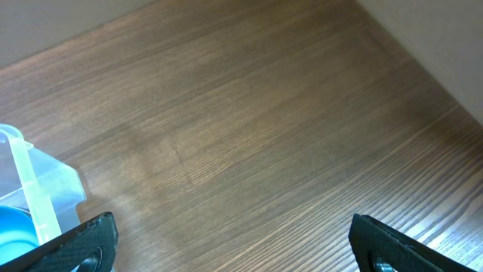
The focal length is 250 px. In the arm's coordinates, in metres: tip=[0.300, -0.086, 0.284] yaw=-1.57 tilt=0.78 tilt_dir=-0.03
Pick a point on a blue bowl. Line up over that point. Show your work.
Blue bowl: pixel (19, 241)
Where the gripper would land: (232, 224)
Gap right in the image ~ -0.282 m
Gap up in the image ~ -0.025 m
Image right, in the arm's axes = (cos(yaw), sin(yaw)) = (cos(-1.57), sin(-1.57)) = (0.001, -1.000)
Image up, in the arm's axes = (-sin(yaw), cos(yaw)) = (1.000, 0.001)
Move = gap right * image right + gap up * image up = -0.282 * (0.001, -1.000) + (-0.025) * (1.000, 0.001) = (-0.025, 0.282) m
Target = tip + move = (0.300, -0.086) + (-0.025, 0.282) = (0.275, 0.196) m
Length of the move = sqrt((-0.025)**2 + 0.282**2) = 0.283 m
Lined up before the move (within 0.02 m)? 0.283 >= 0.02, so no
